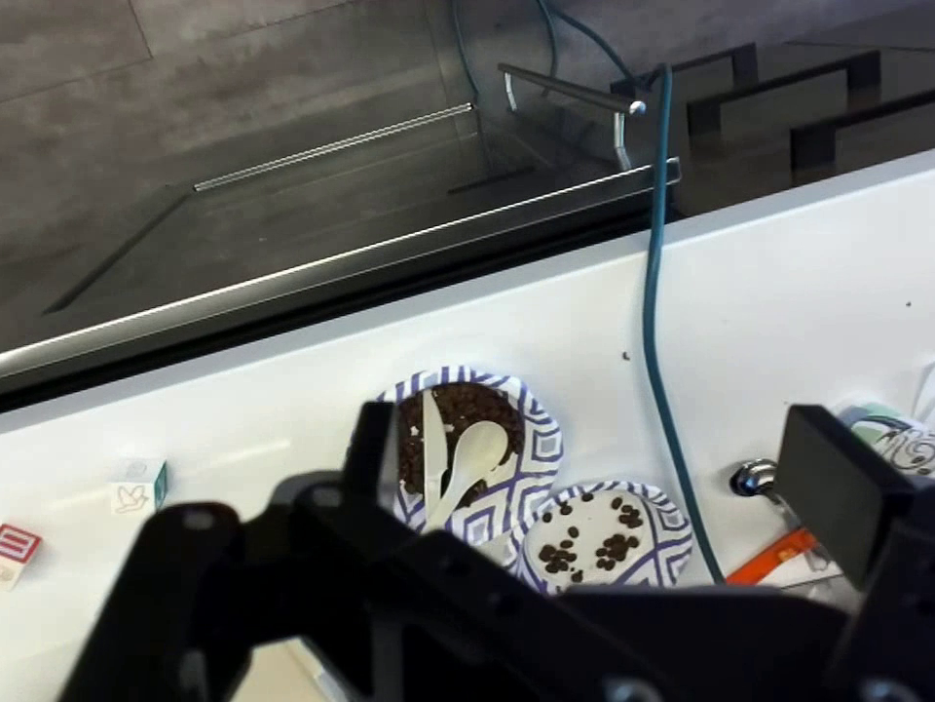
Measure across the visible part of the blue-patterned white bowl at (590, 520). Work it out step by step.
Real size ≈ 14.2 cm
Edge pixels: (515, 541), (690, 530)
Apparent size = √((690 - 515)² + (541 - 530)²) = 175 px
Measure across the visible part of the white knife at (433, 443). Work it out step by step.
Real size ≈ 7.9 cm
Edge pixels: (432, 398), (436, 504)
Apparent size = √((436 - 432)² + (504 - 398)²) = 106 px
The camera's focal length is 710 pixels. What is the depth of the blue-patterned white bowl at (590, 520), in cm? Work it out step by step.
Depth = focal length × real size / apparent size = 710 × 14.2 / 175 = 57.6 cm
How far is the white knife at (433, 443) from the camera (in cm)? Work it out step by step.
Depth = focal length × real size / apparent size = 710 × 7.9 / 106 = 52.9 cm
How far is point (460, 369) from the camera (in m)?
0.473
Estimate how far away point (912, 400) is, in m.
0.561
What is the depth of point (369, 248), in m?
0.521
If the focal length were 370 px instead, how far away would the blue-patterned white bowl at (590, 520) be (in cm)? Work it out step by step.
Depth = focal length × real size / apparent size = 370 × 14.2 / 175 = 30.0 cm
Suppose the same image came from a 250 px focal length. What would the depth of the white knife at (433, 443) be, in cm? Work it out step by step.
Depth = focal length × real size / apparent size = 250 × 7.9 / 106 = 18.6 cm
